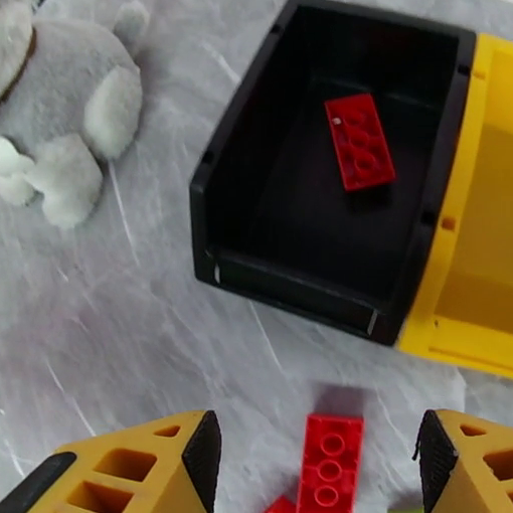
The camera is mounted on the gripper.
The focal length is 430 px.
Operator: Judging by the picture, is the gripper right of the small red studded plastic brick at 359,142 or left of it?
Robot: left
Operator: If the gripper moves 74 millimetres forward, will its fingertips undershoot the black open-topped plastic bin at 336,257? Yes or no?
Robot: yes
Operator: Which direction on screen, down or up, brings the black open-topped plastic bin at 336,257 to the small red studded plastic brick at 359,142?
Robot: up
